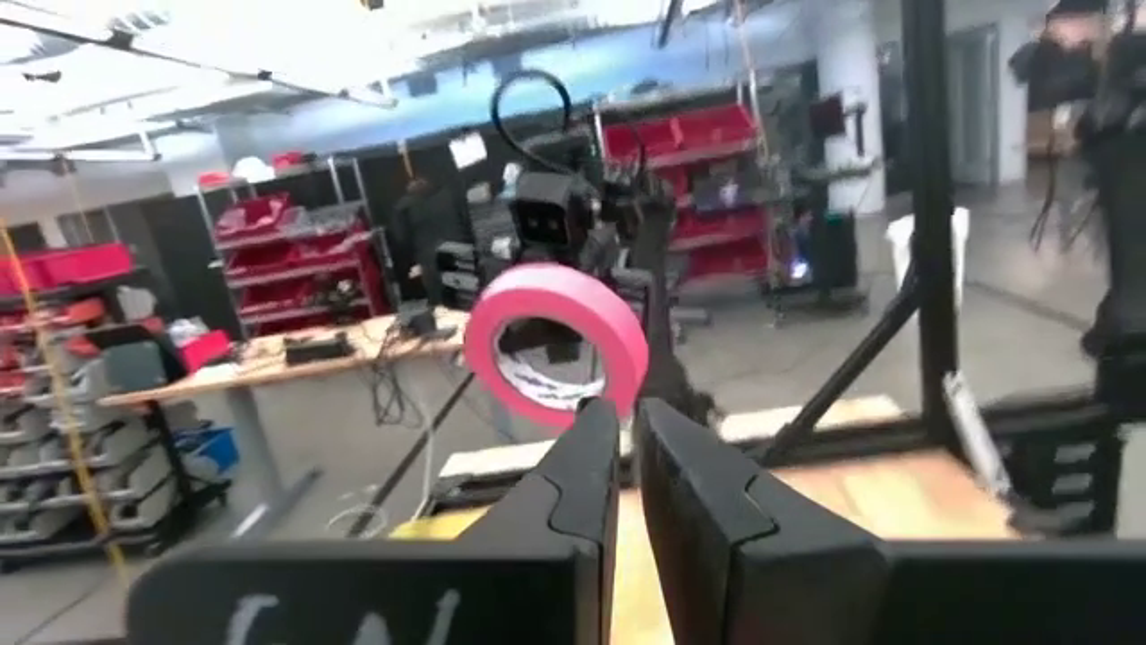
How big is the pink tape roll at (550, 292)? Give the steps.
Actual size ≈ 11.3 cm
Edges: (473, 312), (642, 382)
Size in the image = √((642 − 473)² + (382 − 312)²) = 183 px
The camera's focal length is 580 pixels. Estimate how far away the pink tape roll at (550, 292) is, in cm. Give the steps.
Depth = focal length × actual size / size in the image = 580 × 11.3 / 183 = 35.8 cm
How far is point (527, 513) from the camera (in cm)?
6.4
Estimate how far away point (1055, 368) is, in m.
2.573
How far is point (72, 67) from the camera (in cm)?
388.1
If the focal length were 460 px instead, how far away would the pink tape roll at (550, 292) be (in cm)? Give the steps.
Depth = focal length × actual size / size in the image = 460 × 11.3 / 183 = 28.4 cm
